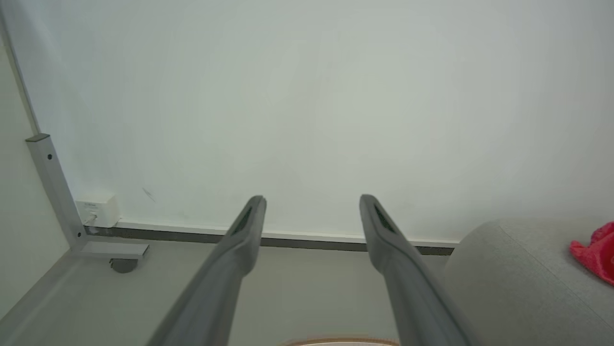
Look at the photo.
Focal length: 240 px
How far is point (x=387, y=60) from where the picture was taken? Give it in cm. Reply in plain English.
It's roughly 56.6 centimeters from the lens.
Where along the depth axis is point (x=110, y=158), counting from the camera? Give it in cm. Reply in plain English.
63.5 centimeters, roughly.
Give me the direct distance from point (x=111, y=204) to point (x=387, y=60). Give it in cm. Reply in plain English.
approx 86.5 centimeters
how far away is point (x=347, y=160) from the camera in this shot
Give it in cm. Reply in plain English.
It's 68.5 centimeters away.
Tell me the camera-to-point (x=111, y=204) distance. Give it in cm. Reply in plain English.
67.1 centimeters, roughly.
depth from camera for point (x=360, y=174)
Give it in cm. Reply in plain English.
That's 71.0 centimeters.
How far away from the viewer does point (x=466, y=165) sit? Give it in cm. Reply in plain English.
Depth: 71.7 centimeters.
